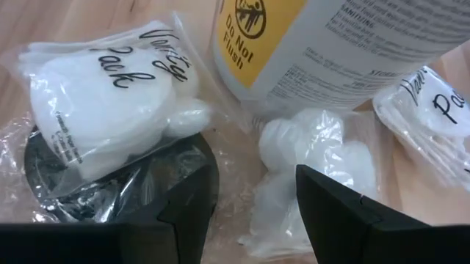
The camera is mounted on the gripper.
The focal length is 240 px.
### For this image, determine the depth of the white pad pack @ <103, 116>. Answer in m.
Around 0.096 m.

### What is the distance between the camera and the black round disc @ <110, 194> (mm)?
100 mm.

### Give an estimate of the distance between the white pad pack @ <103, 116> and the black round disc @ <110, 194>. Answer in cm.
About 3.3 cm, straight-line.

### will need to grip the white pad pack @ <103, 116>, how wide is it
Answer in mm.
Probably around 72 mm.

